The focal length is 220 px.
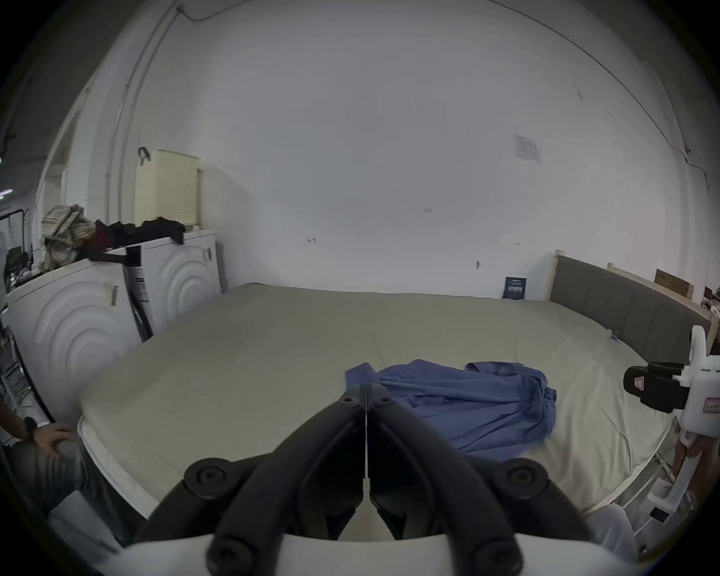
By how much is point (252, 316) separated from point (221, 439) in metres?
0.572

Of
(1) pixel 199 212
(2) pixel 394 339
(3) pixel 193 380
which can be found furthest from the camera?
(1) pixel 199 212

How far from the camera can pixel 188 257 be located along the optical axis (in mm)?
911

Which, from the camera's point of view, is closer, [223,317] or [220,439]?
[220,439]

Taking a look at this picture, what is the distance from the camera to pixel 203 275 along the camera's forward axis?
1.048 m

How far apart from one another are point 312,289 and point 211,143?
126.1cm

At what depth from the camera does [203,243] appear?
40.50 inches

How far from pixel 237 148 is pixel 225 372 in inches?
52.25

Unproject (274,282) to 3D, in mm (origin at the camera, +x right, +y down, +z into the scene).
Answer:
(-536, -32, 1327)

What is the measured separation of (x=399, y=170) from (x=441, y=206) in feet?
1.016

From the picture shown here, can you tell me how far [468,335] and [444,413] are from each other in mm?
404

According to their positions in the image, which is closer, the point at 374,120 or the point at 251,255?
the point at 374,120

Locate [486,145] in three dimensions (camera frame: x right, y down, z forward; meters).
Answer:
(0.747, -0.850, 0.994)

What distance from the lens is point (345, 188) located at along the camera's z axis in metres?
1.143

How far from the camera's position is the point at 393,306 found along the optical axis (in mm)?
1002

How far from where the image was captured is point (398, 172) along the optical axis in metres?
1.097

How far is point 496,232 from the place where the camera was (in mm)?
1142

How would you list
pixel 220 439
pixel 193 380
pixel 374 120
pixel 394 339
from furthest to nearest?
pixel 374 120 > pixel 394 339 > pixel 193 380 > pixel 220 439

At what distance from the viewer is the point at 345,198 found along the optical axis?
115.9 centimetres

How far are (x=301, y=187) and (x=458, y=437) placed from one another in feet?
4.266

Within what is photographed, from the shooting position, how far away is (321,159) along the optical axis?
43.34 inches

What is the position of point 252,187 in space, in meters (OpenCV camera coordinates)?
(-0.659, -0.616, 1.166)

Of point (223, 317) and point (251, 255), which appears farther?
point (251, 255)
